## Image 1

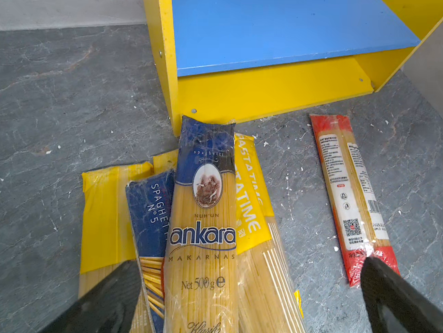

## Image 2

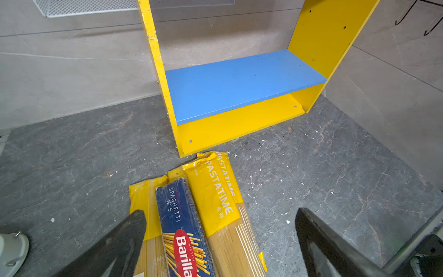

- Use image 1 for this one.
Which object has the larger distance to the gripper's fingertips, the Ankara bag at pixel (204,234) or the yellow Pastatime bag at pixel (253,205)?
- The yellow Pastatime bag.
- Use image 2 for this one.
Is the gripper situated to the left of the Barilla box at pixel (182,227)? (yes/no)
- No.
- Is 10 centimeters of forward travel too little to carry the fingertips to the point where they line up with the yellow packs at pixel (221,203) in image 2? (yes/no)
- Yes.
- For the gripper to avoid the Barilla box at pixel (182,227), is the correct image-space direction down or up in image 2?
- Up.
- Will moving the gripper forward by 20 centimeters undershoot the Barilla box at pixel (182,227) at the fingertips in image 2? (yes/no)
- No.
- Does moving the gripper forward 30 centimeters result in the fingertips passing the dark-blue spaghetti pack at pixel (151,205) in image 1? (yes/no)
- Yes.
